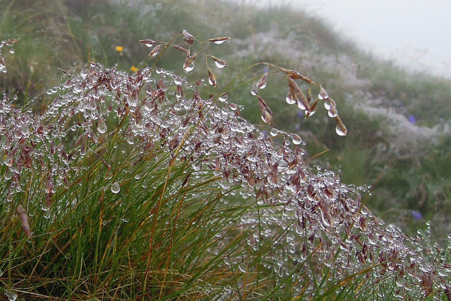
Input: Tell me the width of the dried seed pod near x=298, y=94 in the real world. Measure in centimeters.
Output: 0.2 centimeters.
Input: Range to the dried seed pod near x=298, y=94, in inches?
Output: 4.0 inches.
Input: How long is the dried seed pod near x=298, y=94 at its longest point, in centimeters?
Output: 1.0 centimeters.
